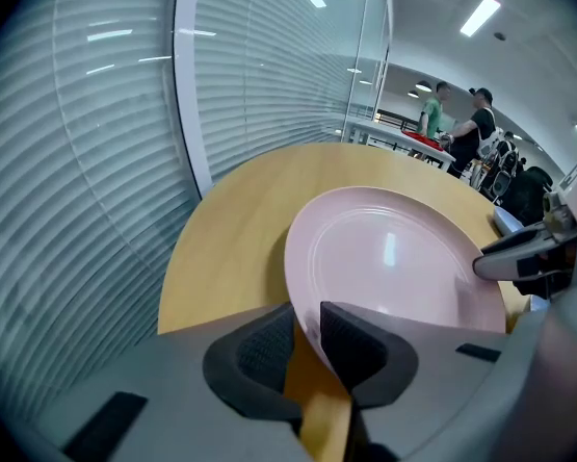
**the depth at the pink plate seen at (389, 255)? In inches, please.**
About 6.5 inches.

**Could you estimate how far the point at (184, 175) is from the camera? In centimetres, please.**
About 25.4 centimetres.

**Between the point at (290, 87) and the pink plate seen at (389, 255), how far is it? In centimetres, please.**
About 52.5 centimetres.

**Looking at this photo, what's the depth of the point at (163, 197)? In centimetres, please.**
About 23.8 centimetres.

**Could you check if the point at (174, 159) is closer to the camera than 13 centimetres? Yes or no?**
No.

